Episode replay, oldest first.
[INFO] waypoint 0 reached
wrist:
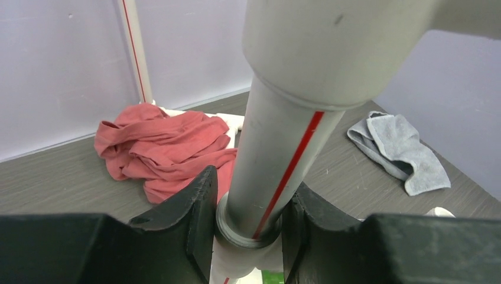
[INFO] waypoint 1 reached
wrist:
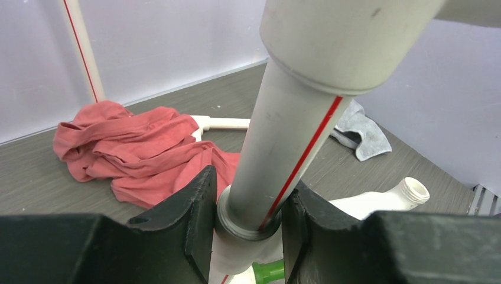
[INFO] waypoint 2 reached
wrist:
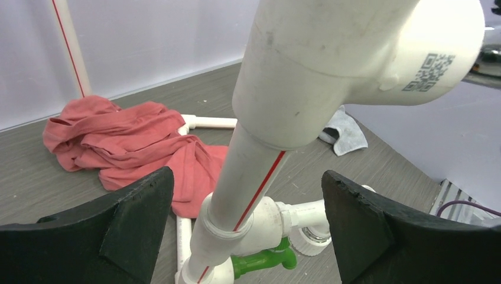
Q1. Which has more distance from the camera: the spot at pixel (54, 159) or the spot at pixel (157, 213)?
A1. The spot at pixel (54, 159), I'd say.

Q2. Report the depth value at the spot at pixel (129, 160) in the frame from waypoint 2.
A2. About 46.0 cm from the camera.

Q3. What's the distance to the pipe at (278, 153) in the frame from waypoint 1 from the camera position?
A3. I'd estimate 8.3 cm.

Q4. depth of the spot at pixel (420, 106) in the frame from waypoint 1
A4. Estimated at 69.8 cm.

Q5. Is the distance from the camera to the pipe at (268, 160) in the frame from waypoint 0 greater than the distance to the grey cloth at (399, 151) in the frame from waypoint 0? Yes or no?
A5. No.

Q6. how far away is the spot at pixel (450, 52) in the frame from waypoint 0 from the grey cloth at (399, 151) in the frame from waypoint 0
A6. I'd say 25.9 cm.

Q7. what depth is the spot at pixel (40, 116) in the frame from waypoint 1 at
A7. Around 50.0 cm.

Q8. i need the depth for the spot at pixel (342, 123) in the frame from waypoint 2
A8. Somewhere near 70.9 cm.

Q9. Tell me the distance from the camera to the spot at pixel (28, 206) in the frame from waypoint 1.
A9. The depth is 40.2 cm.

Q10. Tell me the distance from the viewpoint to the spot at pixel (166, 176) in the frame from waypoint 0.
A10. The depth is 43.9 cm.

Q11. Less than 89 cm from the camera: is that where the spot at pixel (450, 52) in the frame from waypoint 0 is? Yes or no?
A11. Yes.

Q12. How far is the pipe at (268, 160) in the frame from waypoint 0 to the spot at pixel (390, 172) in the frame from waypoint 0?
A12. That's roughly 60.6 cm.

